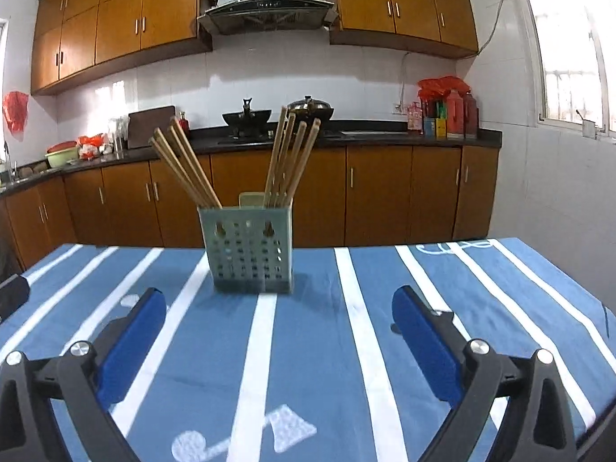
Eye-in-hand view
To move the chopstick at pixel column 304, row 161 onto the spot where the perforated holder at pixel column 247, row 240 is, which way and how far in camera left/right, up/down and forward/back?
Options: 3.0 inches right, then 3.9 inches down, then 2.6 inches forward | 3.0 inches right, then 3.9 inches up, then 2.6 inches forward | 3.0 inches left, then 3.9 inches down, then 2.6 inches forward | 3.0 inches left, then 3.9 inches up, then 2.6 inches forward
3.0 inches left, then 3.9 inches down, then 2.6 inches forward
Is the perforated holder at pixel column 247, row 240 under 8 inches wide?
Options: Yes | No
Yes
